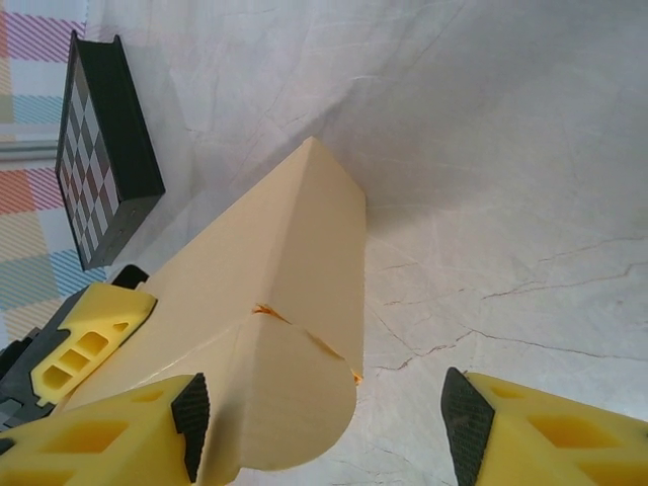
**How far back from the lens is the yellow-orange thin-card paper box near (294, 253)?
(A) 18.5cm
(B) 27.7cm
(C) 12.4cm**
C

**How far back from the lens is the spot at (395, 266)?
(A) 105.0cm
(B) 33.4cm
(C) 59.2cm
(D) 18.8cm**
D

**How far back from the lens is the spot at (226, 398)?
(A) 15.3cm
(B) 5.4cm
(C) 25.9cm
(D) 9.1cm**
D

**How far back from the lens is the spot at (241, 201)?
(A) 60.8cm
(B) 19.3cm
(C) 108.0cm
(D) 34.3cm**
B

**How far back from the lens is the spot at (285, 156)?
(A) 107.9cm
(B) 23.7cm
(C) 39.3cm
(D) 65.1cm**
B

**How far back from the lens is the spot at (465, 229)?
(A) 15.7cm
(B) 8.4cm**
A

